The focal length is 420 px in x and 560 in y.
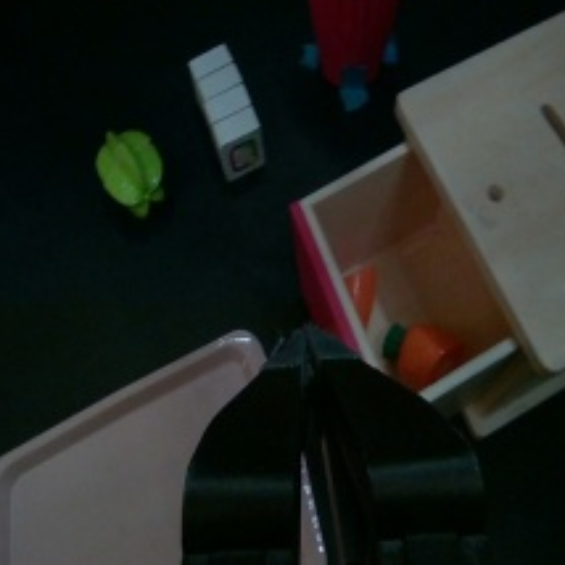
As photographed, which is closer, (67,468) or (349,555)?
(349,555)

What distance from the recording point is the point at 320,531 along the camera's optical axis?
0.259 meters

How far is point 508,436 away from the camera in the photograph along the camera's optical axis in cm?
27.3

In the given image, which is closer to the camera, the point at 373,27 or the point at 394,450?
the point at 394,450

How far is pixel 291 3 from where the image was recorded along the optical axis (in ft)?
1.485

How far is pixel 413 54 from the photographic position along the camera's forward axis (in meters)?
0.407

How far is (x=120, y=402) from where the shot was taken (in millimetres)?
292

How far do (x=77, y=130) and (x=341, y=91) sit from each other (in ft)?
0.838

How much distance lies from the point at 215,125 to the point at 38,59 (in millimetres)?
254

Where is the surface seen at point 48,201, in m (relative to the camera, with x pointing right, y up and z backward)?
(-0.210, 0.054, -0.374)

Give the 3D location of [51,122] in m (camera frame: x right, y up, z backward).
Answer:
(-0.229, 0.119, -0.414)

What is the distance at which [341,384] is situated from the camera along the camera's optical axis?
101 millimetres

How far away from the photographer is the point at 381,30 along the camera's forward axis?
341mm

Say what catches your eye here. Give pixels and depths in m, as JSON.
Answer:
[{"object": "drawer", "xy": [463, 228], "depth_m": 0.217}, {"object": "pink tray", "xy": [106, 481], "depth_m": 0.281}, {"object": "small white block", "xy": [223, 106], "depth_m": 0.350}]

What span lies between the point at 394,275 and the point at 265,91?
0.630ft

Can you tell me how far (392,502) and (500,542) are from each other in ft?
0.768

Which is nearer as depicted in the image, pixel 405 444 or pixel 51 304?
pixel 405 444

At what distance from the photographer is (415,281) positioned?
30.9 cm
